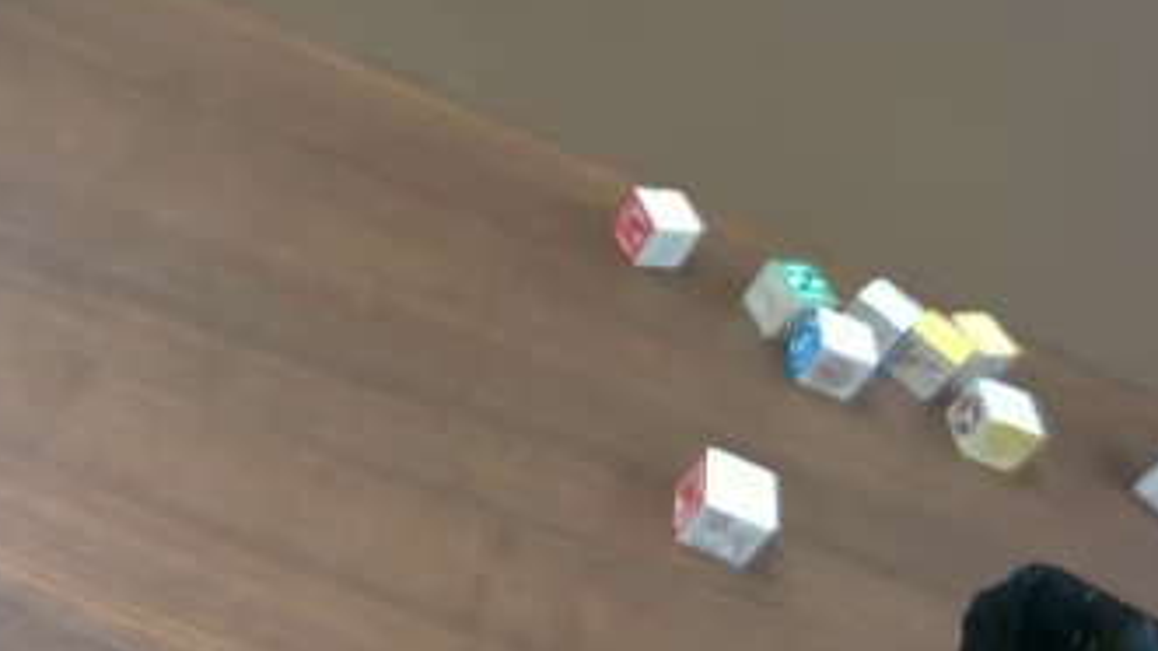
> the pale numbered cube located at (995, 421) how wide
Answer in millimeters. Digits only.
44
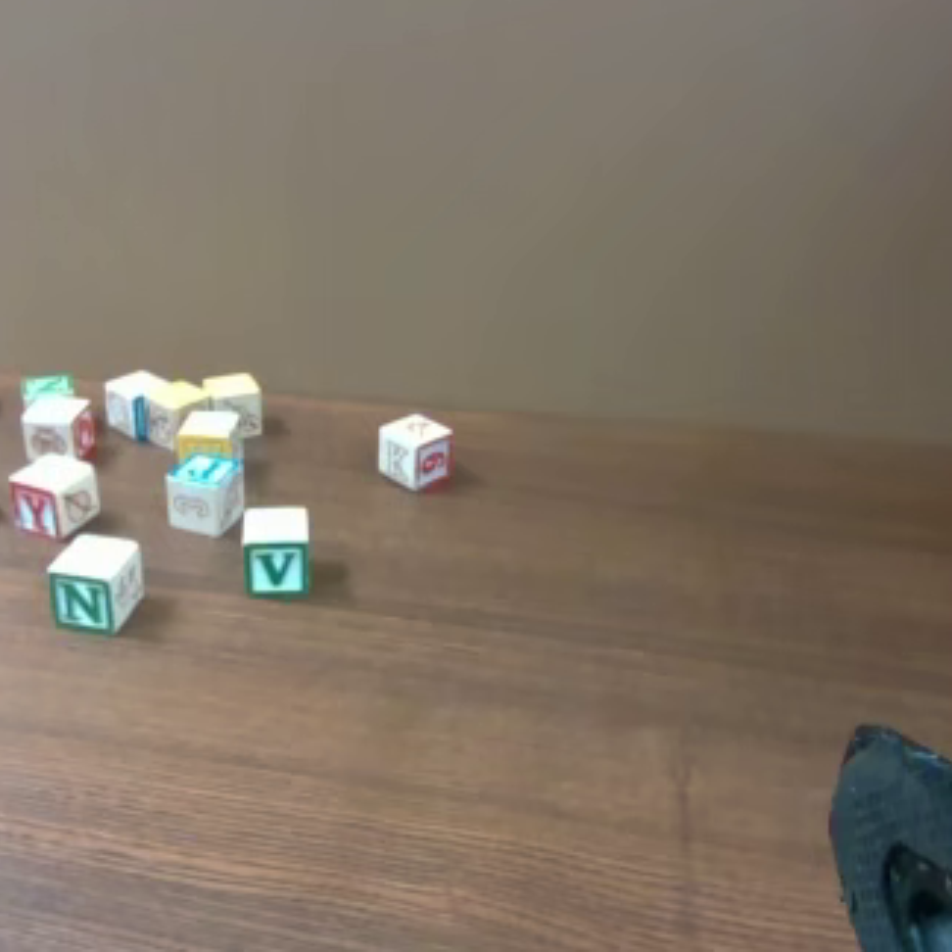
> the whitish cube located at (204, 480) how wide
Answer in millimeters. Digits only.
37
